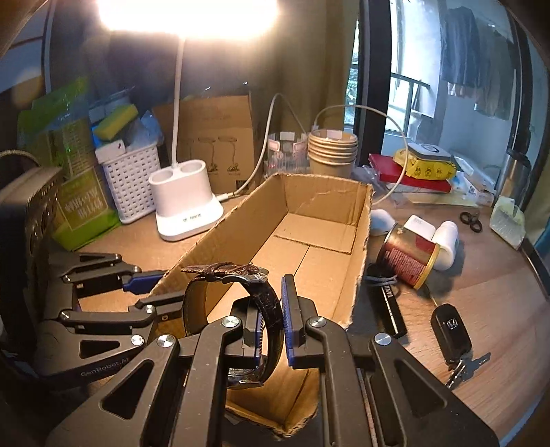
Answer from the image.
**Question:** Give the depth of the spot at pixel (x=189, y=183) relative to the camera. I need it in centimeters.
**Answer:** 28.6

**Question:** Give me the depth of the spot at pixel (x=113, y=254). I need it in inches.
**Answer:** 5.8

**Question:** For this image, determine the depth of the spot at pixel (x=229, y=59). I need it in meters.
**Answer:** 0.298

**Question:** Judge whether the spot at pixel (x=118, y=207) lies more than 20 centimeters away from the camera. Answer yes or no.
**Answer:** Yes.

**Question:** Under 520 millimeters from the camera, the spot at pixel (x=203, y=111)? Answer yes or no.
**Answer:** Yes.

